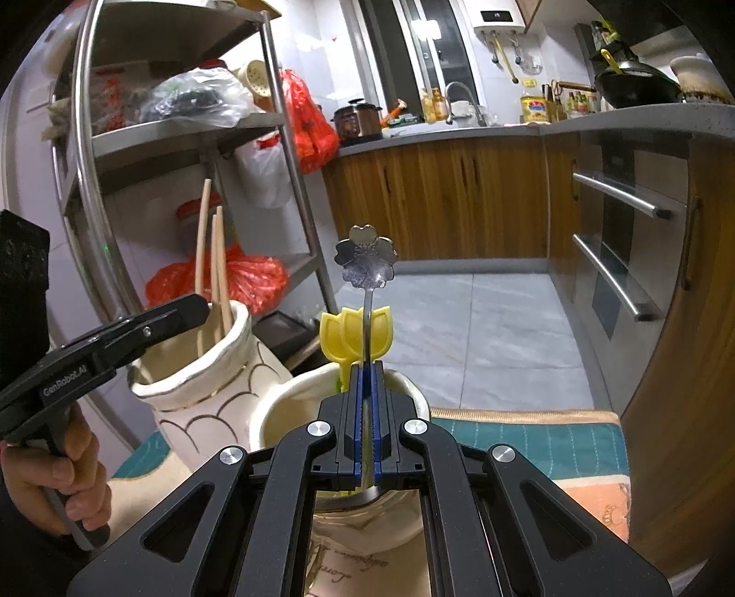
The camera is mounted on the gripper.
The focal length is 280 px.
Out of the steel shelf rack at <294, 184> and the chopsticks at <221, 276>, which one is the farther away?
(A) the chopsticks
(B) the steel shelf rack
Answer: B
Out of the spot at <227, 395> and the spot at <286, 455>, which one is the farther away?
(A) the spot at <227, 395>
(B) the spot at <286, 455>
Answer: A
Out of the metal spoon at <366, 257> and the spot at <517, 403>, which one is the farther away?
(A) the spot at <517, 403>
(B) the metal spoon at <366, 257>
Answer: A
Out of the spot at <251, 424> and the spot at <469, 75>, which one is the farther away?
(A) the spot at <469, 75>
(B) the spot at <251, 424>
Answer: A
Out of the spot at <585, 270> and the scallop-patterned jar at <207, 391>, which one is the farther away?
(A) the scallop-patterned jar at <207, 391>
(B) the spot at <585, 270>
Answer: B
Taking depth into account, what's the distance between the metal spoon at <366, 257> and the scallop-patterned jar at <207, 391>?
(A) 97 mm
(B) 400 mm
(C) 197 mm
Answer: A
